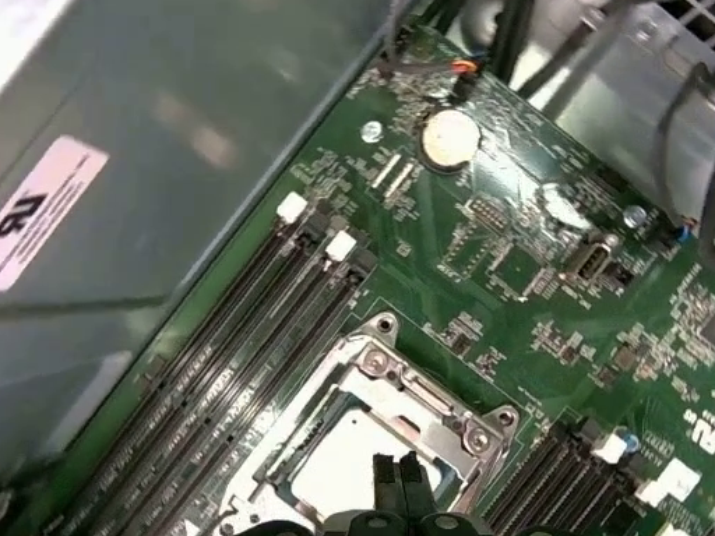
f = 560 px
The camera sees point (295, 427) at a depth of 0.20 m.
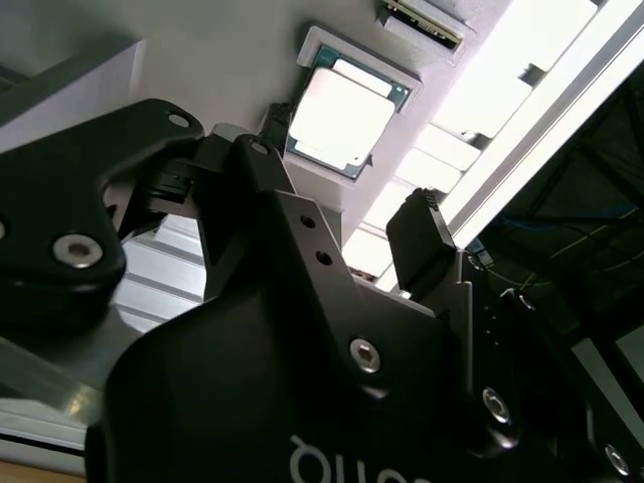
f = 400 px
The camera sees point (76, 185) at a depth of 0.07 m.
